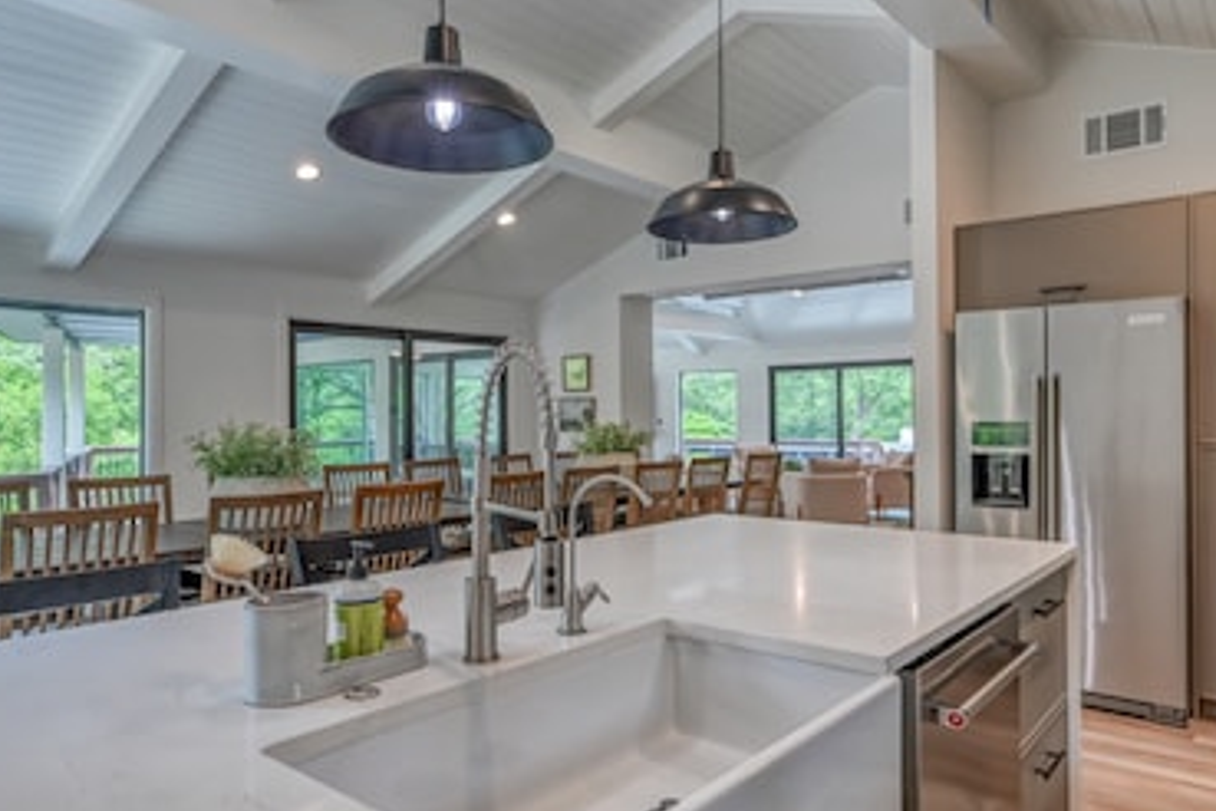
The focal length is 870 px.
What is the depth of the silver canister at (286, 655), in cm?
114.9
